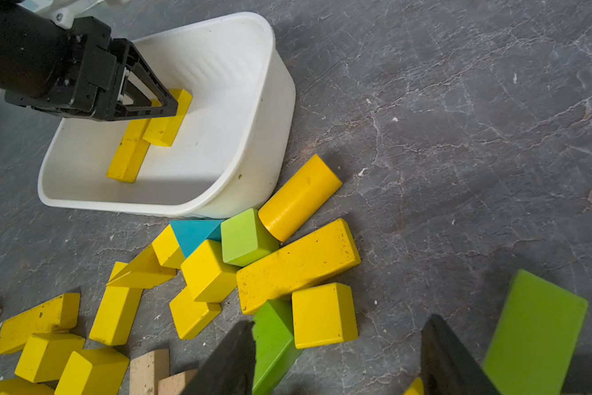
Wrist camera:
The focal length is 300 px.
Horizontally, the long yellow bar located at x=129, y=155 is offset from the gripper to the left.
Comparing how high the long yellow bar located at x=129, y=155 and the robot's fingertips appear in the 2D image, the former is higher.
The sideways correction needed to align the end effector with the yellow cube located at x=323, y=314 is 7 mm to the left.
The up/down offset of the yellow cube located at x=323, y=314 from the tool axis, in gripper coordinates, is 59 mm down.
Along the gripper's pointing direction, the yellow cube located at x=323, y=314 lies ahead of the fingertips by 59 mm.
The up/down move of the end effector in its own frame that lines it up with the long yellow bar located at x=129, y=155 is 41 mm down.
